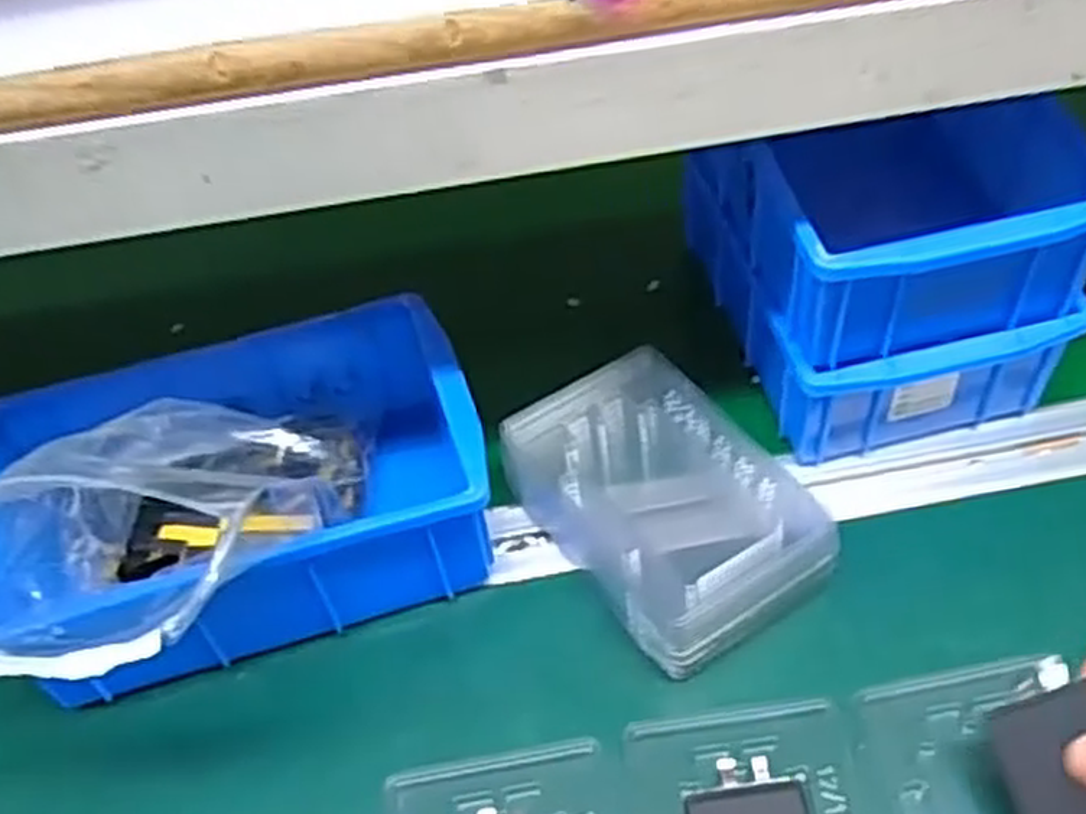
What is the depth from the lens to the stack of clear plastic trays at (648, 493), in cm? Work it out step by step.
Edges: (567, 386), (766, 621)
True span across the view ≈ 13.2 cm
Apparent span = √((766 - 567)² + (621 - 386)²) = 308 px
Focal length ≈ 1060 px
Depth = focal length × true span / apparent span = 1060 × 13.2 / 308 = 45.4 cm
